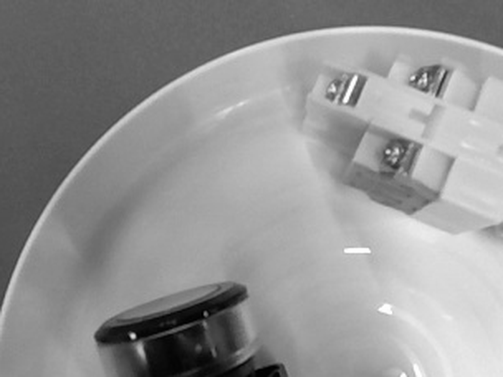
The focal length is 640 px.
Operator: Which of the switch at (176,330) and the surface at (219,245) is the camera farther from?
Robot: the surface at (219,245)
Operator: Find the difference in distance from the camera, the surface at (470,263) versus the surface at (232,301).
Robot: 22 mm
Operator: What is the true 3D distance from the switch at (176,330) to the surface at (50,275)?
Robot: 46 mm
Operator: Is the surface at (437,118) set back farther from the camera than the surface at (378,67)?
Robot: nope
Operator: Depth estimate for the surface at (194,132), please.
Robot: 165 mm
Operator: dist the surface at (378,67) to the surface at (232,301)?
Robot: 69 mm
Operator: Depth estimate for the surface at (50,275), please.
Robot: 162 mm
